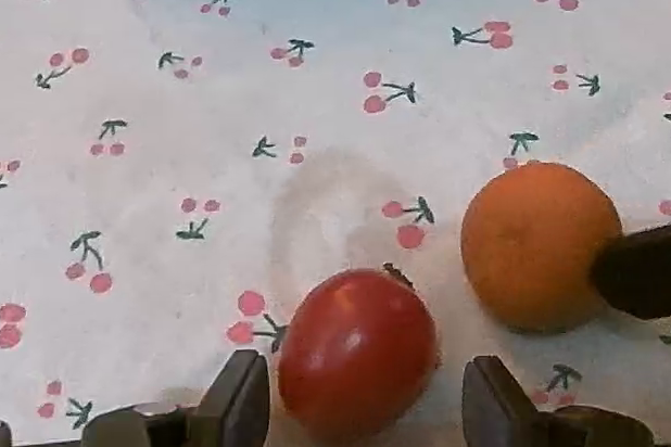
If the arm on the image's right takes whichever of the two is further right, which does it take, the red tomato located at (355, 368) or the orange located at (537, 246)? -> The orange
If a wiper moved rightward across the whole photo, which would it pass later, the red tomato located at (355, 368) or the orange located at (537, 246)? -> The orange
